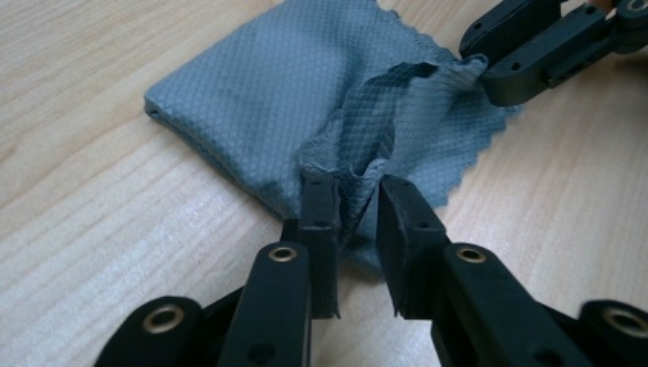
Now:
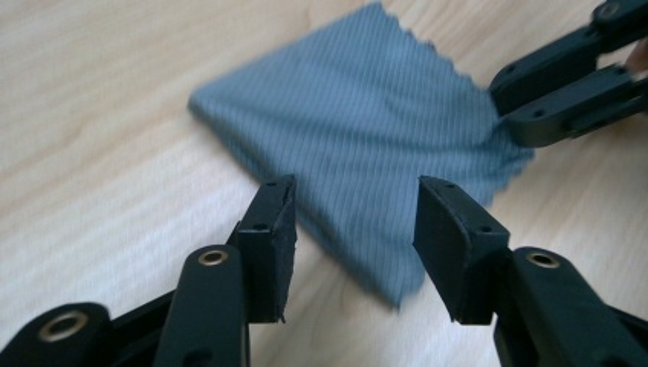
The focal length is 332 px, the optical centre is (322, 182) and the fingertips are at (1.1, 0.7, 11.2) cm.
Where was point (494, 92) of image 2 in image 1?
[464, 52]
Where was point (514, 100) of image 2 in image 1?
[489, 56]
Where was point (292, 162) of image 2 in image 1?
[262, 167]
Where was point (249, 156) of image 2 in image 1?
[218, 161]
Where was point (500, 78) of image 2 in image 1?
[468, 37]
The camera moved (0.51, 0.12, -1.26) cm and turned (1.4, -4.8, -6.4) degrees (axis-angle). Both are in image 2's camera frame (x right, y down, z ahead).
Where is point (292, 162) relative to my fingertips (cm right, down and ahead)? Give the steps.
Match in image 1: (262, 167)
Lens distortion: small
With the camera's turn undone = (262, 167) rotated by (-1.4, 4.8, 6.4) degrees = (292, 170)
Disparity in y = 170 - 162 = 8 px, too small to triangulate
Depth ≈ 12.7 cm
Right of the camera = (x - centre x) × depth / focal length = (292 - 322) × 12.7 / 332 = -1.1 cm
Down from the camera = (y - centre y) × depth / focal length = (162 - 182) × 12.7 / 332 = -0.8 cm
From the fingertips = (right, down, depth) - fingertips = (-1.1, -0.8, 12.7) - (1.1, 0.7, 11.2) = (-2.2, -1.5, 1.5) cm
Would the fingertips close on that exact spot? no
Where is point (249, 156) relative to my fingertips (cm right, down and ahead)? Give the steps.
Match in image 1: (218, 161)
Lens distortion: small
With the camera's turn undone = (218, 161) rotated by (-1.4, 4.8, 6.4) degrees = (250, 160)
Disparity in y = 160 - 156 = 4 px, too small to triangulate
Depth ≈ 14.1 cm
Right of the camera = (x - centre x) × depth / focal length = (249 - 322) × 14.1 / 332 = -3.1 cm
Down from the camera = (y - centre y) × depth / focal length = (156 - 182) × 14.1 / 332 = -1.1 cm
From the fingertips = (right, down, depth) - fingertips = (-3.1, -1.1, 14.1) - (1.1, 0.7, 11.2) = (-4.2, -1.8, 2.9) cm
Would the fingertips close on that exact spot? no
